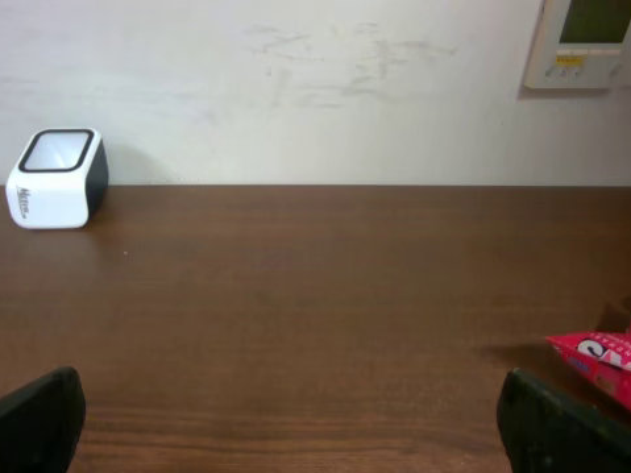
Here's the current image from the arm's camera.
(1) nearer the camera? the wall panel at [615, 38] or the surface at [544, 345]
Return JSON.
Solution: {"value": "surface at [544, 345]"}
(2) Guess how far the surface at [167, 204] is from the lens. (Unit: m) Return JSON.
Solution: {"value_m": 0.564}
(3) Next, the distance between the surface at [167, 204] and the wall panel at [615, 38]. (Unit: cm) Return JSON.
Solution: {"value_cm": 62.4}
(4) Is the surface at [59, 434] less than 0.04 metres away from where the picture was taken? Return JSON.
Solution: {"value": false}
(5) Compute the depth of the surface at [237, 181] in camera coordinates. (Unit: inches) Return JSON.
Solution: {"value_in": 24.8}
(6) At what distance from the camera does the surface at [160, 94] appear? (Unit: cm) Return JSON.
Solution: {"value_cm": 56.1}
